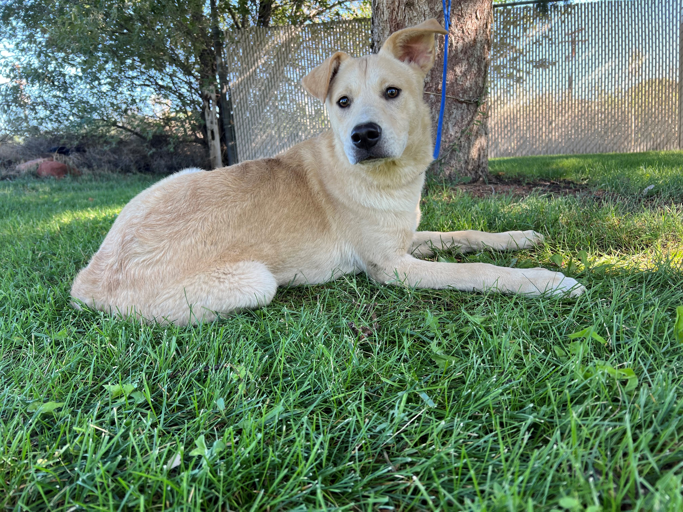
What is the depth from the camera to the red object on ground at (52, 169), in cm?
244.6
